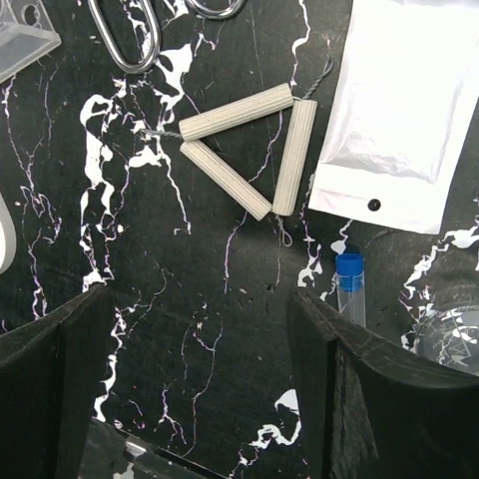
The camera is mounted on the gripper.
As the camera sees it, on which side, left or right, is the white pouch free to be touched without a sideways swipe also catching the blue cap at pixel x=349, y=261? Right
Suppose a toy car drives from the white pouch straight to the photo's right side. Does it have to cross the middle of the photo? No
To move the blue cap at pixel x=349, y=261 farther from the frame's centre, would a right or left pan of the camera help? Left
